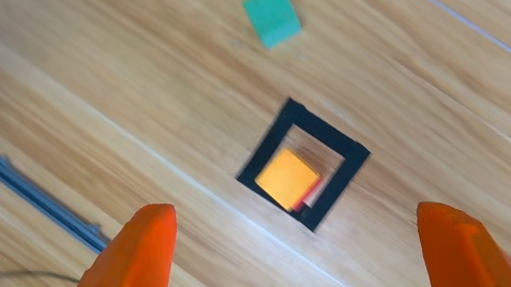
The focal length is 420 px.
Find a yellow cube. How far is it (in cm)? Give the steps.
Position in the image: (288, 180)
Edges: (269, 163), (307, 196)
Span in pixels = √((307 − 269)² + (196 − 163)²) = 50 px
Physical span ≈ 4.4 cm
Distance from the camera = focal length × physical span ÷ span in pixels = 420 × 4.4 ÷ 50 = 37.0 cm
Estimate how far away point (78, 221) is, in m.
0.471
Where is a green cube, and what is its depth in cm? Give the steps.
Position in the image: (270, 9)
Edges: (253, 25), (291, 6)
Span in pixels = √((291 − 253)² + (25 − 6)²) = 42 px
Physical span ≈ 3.9 cm
Distance from the camera = focal length × physical span ÷ span in pixels = 420 × 3.9 ÷ 42 = 39.0 cm
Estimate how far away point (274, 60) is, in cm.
43.1
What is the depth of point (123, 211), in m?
0.470
